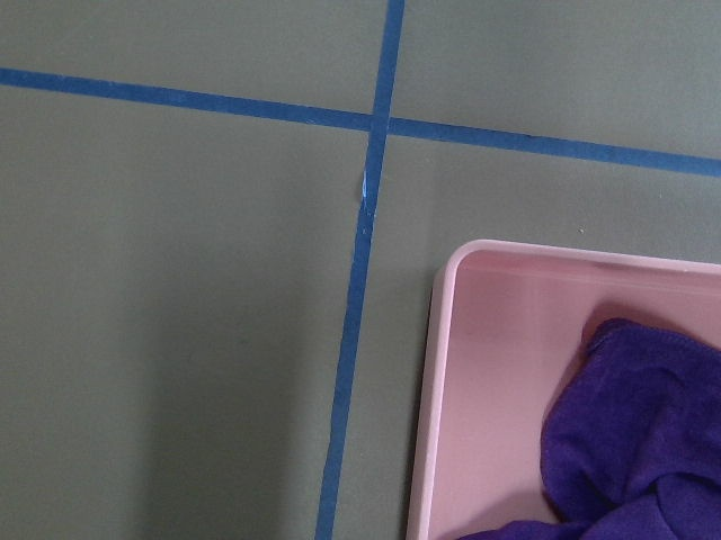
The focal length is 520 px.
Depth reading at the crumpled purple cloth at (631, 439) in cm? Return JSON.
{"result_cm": 29}
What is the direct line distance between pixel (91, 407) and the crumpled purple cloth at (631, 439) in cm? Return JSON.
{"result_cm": 31}
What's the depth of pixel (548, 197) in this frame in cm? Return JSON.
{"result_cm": 31}
